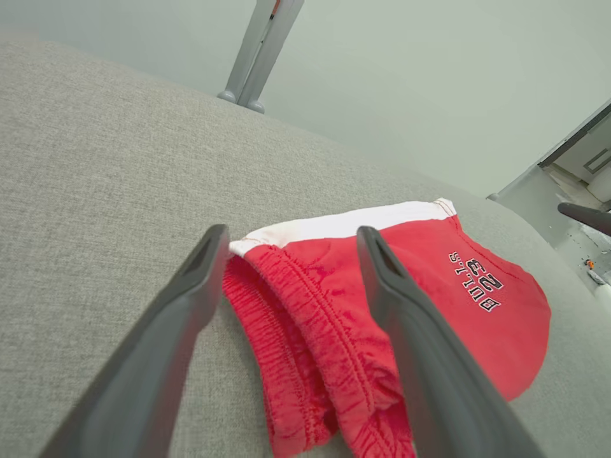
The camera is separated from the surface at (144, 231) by 6.8 inches.
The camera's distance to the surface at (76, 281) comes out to 5.5 inches.
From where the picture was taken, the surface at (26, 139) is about 6.8 inches away.
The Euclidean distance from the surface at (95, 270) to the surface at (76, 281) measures 0.4 inches.
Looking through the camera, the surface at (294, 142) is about 13.6 inches away.
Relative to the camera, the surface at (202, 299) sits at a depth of 3.1 inches.
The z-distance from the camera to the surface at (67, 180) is 6.6 inches.
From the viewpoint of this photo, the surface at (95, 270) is 5.8 inches away.
